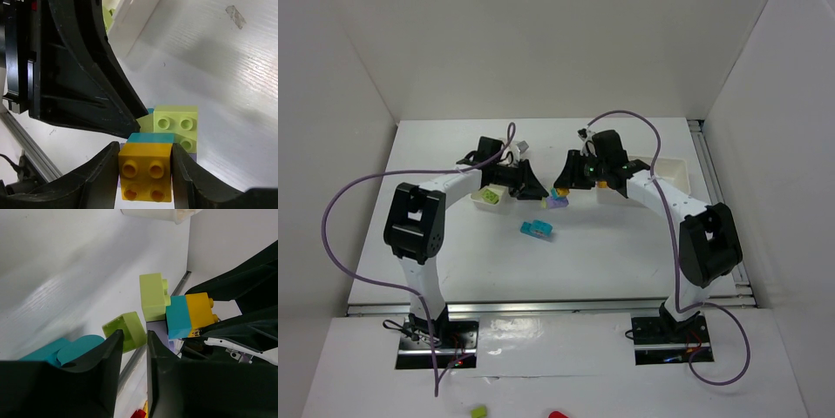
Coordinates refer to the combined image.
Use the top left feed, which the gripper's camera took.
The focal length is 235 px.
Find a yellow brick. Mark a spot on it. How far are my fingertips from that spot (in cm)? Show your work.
Where the fingertips would meet: pixel (145, 147), depth ≈ 14.9 cm
Yellow brick: pixel (144, 178), depth ≈ 13.7 cm
Forward = object depth - fingertip depth = 13.7 - 14.9 = -1.2 cm
Right of the fingertips ≈ 0.0 cm
Down from the fingertips ≈ 1.7 cm
Straight-line distance = √(forward² + right² + down²) = √((-1.2)² + 0.0² + 1.7²) = 2.1 cm
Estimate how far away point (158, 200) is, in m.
0.139
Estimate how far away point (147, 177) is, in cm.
13.6
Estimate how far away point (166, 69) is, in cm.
31.6
